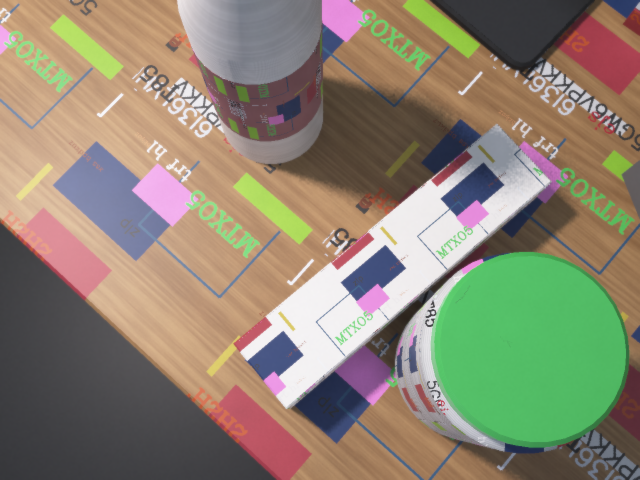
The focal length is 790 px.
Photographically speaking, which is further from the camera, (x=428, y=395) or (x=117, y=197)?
(x=117, y=197)

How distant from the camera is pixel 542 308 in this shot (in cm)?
29.3

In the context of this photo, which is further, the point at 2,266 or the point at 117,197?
the point at 2,266

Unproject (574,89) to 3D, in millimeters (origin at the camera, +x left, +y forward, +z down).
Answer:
(-150, 463, -88)

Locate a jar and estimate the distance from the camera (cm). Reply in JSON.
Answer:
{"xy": [515, 354], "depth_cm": 28.9}

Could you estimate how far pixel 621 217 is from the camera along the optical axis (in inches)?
17.61

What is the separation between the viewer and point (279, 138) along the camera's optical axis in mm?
414

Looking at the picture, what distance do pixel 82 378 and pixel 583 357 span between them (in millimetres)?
859

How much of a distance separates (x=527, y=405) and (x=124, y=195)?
10.44 inches

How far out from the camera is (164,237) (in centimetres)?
44.7

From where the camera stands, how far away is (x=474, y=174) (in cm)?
41.2

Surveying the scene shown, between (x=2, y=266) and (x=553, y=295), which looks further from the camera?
(x=2, y=266)

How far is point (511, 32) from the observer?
462 mm

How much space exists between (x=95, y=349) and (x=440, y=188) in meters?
0.744

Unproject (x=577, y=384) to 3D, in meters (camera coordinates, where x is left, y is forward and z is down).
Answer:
(-0.094, 0.287, 0.053)

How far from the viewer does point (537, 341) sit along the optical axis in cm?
29.0

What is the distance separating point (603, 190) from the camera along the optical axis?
0.451 meters

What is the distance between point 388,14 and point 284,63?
166mm
